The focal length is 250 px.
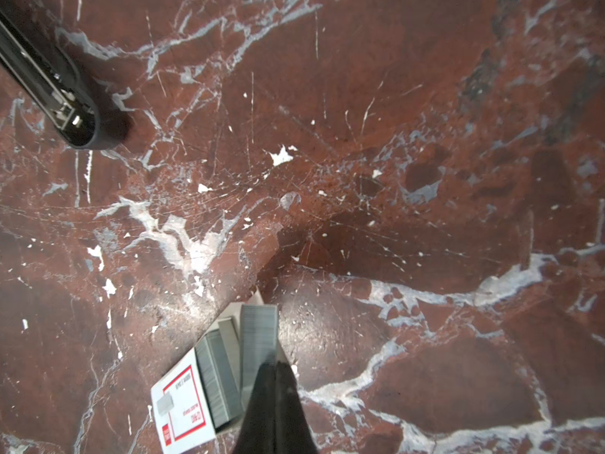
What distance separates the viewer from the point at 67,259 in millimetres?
159

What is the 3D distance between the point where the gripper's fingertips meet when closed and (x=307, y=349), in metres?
0.07

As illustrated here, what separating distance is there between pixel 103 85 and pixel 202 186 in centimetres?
8.5

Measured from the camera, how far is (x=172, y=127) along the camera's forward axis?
14.4 cm

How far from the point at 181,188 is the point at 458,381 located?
7.49 inches

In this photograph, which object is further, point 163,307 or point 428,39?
point 163,307

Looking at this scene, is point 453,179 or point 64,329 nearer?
point 453,179

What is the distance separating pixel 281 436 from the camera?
6.1cm

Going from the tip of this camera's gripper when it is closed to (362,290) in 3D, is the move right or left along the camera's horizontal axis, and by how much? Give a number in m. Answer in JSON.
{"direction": "right", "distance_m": 0.046}

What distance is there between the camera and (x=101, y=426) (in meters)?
0.17

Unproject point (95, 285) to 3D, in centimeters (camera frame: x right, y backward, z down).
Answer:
(-14.3, -16.0, 3.8)

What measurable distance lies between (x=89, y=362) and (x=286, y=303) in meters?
0.15

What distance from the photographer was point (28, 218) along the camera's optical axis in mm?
157

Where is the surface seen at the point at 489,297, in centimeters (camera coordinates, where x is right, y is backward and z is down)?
(9.7, -14.7, 3.5)

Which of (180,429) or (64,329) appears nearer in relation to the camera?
(180,429)

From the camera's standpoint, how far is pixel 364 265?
0.15 meters

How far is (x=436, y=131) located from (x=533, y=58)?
4.8cm

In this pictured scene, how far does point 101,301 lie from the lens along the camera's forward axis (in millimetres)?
161

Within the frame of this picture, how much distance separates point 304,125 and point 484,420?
0.601 feet

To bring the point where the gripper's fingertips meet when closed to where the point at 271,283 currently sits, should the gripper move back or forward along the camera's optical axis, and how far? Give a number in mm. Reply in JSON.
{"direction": "forward", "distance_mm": 60}

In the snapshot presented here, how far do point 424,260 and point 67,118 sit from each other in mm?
199

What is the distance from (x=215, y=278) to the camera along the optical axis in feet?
0.51

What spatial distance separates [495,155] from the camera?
0.14 m

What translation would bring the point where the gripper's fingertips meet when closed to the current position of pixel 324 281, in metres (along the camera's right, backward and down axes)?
(0.025, -0.058, -0.022)

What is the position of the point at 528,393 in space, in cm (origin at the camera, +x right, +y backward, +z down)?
(11.9, -15.3, 8.3)
